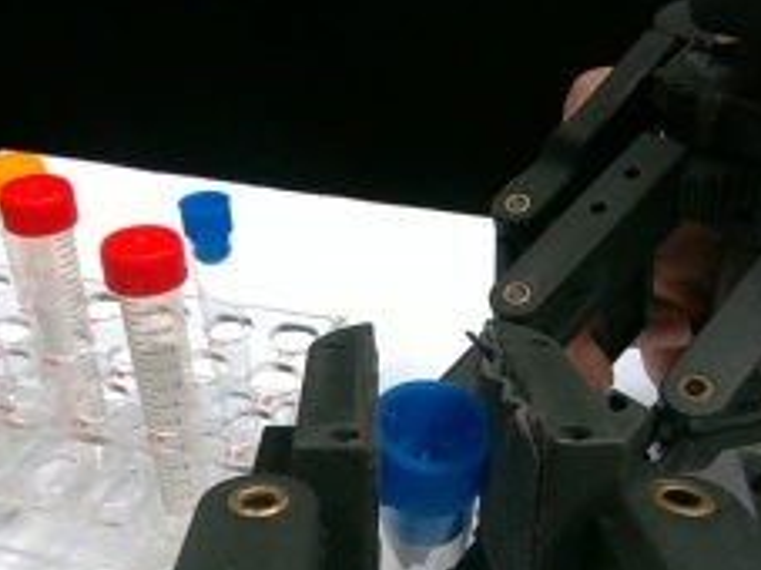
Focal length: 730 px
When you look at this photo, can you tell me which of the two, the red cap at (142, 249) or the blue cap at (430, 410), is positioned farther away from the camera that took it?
red cap
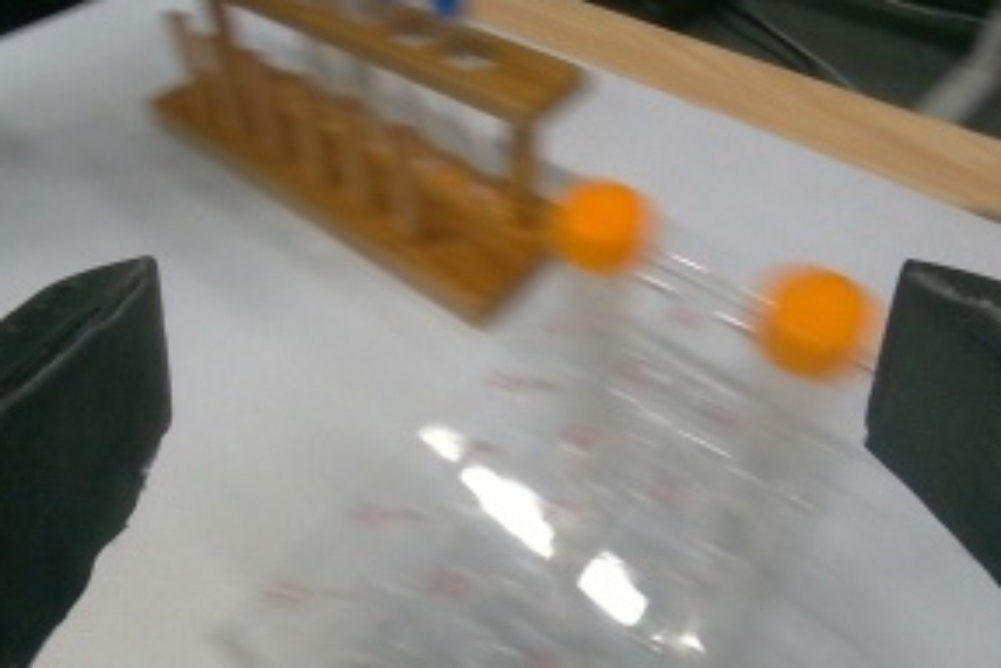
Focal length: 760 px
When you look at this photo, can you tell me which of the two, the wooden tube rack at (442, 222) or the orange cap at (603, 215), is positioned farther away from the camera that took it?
wooden tube rack
